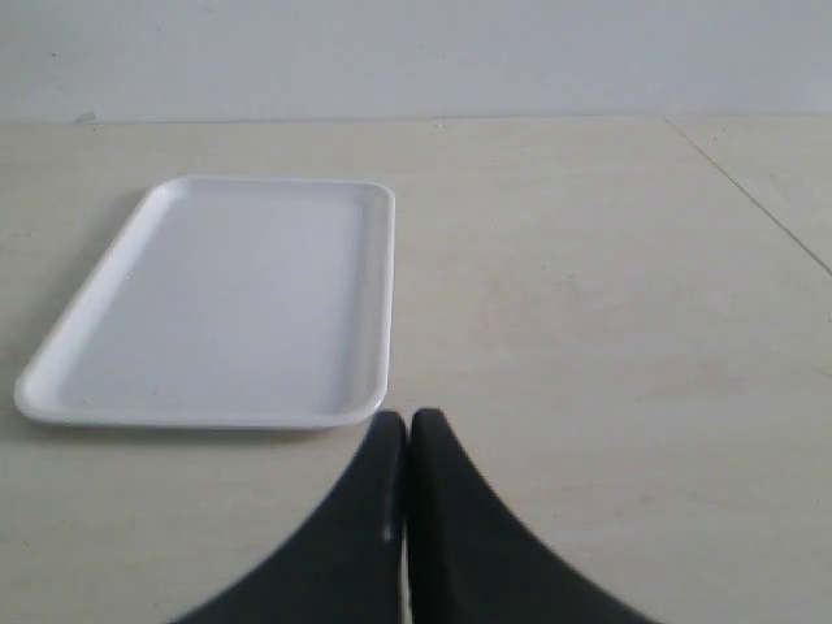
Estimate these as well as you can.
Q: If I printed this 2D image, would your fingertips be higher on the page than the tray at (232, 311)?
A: No
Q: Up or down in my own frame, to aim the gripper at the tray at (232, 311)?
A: Down
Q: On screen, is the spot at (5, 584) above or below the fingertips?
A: Below
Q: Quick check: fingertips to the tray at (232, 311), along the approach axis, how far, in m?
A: Roughly 0.276 m
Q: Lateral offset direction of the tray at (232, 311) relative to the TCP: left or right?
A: Left
